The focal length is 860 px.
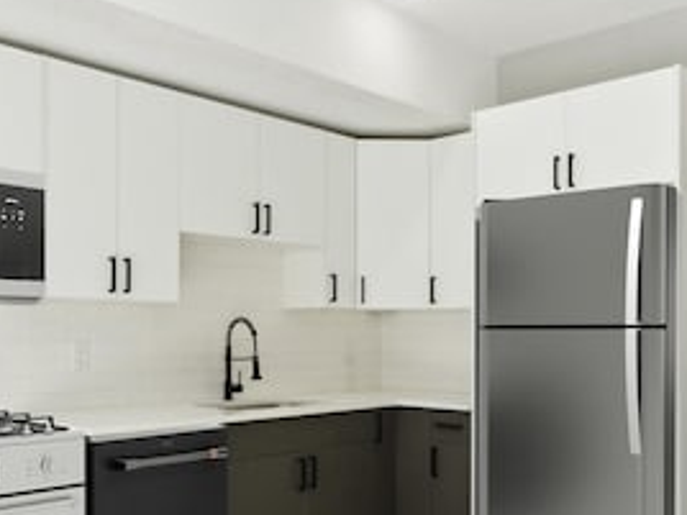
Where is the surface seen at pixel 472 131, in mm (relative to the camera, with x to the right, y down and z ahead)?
(641, -610, 4365)

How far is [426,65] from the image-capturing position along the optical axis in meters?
4.35

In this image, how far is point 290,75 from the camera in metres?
3.76

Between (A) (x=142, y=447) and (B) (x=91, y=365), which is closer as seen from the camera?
(A) (x=142, y=447)

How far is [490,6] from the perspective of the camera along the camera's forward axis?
4146 millimetres

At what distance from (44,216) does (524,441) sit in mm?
2178

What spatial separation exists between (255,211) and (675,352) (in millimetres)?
1920

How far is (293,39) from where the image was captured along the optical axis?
12.0 feet

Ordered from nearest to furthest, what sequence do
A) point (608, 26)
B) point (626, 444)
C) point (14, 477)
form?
point (14, 477) → point (626, 444) → point (608, 26)

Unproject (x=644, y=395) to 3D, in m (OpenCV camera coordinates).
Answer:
(1.21, 0.56, 3.43)

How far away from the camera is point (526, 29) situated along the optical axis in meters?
4.43

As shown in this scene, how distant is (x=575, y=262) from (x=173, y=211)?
170 cm

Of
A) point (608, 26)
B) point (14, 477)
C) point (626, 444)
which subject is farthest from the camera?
point (608, 26)

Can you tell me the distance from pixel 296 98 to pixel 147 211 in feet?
3.12

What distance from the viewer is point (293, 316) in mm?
4658

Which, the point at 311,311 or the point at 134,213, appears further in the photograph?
the point at 311,311

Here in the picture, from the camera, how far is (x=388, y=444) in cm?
429

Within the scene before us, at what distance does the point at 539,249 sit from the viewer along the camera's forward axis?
3746 mm

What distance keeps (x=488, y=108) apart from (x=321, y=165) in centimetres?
88

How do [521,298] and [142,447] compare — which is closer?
[142,447]

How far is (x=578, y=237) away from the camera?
364 centimetres

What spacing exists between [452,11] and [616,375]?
188 cm

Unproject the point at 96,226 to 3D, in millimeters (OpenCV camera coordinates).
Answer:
(-956, -111, 3362)
